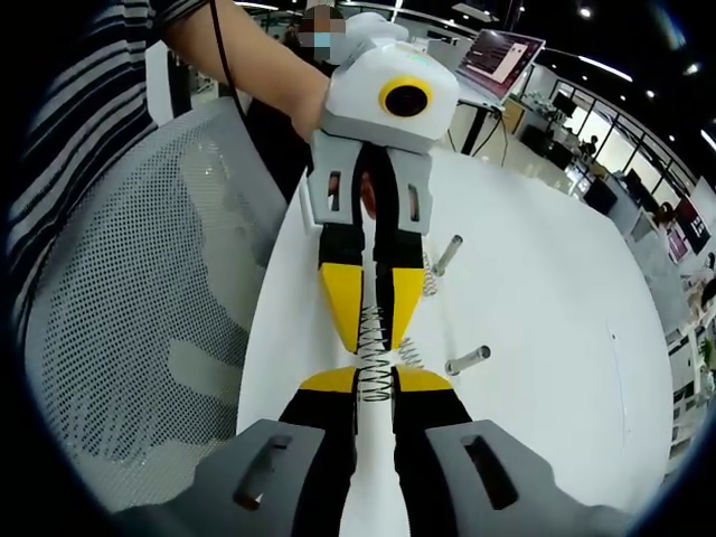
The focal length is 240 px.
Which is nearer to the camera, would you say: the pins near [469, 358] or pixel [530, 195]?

The pins near [469, 358] is nearer the lens.

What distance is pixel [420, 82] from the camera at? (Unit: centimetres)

Approximately 8.6 centimetres.

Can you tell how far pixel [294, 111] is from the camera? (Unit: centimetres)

Its depth is about 16.4 centimetres.

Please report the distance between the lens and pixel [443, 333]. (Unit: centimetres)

Looks like 22.8 centimetres.

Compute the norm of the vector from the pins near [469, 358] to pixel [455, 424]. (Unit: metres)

About 0.132 metres apart.

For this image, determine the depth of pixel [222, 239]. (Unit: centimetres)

Depth: 20.6 centimetres.

